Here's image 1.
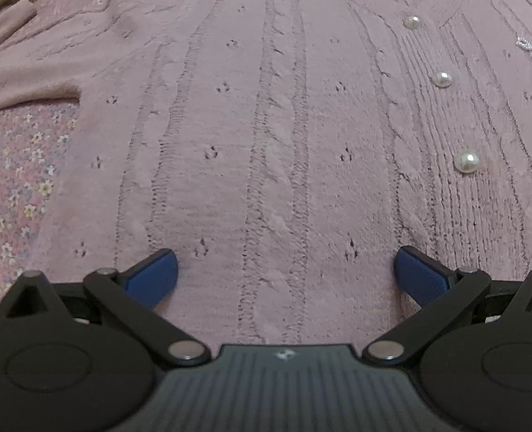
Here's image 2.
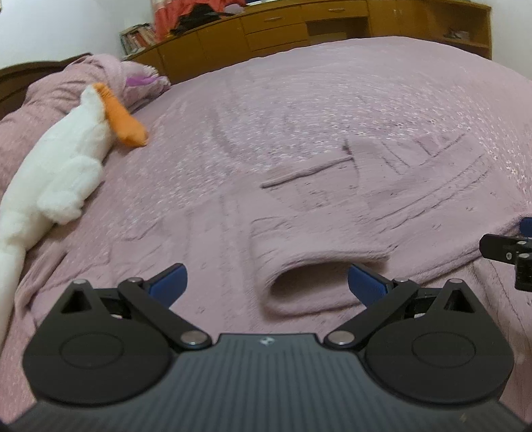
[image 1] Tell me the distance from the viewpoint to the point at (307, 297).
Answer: 14.5 centimetres.
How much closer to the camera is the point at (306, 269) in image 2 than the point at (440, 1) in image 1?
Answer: 3.3 centimetres.
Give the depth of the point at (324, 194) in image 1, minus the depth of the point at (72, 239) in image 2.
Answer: -21.1 centimetres.
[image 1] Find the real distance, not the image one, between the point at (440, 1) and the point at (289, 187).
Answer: 24.1 centimetres.
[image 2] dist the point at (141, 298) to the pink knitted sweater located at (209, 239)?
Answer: 19.8 centimetres.
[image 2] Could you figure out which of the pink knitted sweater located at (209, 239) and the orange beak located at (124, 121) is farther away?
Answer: The orange beak.
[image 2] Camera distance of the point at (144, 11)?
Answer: 172.7 centimetres.
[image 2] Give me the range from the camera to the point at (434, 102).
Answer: 38.8 centimetres.
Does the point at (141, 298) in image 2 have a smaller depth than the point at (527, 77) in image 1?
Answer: Yes.
